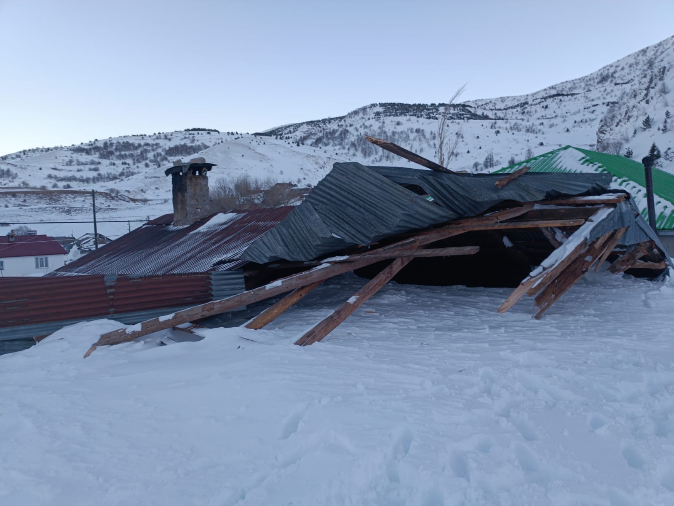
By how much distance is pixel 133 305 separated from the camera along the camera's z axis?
6.47 m

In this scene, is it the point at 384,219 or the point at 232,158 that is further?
the point at 232,158

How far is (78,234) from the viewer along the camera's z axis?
40500mm

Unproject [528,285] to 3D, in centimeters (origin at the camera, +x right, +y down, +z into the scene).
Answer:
(291, 49, 683)

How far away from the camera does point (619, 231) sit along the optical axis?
27.3 feet

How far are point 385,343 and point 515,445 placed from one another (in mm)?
2664

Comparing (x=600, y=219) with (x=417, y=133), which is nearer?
(x=600, y=219)

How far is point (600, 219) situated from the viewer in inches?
302

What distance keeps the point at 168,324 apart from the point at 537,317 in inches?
216

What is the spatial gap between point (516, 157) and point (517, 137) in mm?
14319

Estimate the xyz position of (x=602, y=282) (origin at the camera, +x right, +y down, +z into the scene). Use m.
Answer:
(5.96, 0.67, 10.09)

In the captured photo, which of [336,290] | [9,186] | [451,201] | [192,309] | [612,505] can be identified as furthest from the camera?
[9,186]

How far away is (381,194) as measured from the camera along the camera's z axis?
23.8 ft

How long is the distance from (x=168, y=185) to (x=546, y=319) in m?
58.7

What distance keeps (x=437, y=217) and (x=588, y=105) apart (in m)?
81.6

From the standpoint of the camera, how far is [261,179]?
187 ft

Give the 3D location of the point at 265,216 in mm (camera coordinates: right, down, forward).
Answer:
(-1765, -901, 11109)

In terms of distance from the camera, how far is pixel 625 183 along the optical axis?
14547mm

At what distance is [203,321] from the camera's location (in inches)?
268

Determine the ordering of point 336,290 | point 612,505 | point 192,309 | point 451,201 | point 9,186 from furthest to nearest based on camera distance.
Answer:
point 9,186 > point 336,290 > point 451,201 > point 192,309 > point 612,505

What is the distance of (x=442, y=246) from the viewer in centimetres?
997

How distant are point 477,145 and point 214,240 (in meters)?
58.5
